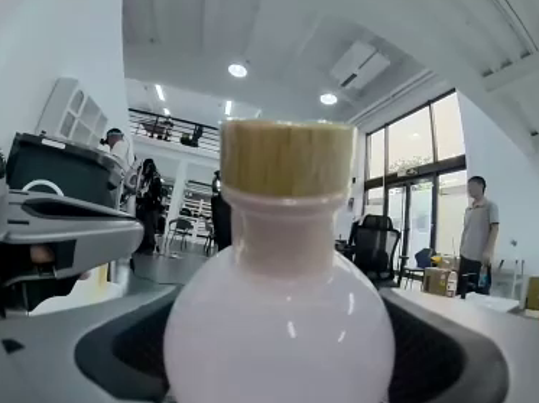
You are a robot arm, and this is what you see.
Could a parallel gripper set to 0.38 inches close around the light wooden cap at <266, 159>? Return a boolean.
false

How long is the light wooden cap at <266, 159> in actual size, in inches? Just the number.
1.7

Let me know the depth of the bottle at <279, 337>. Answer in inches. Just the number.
2.3

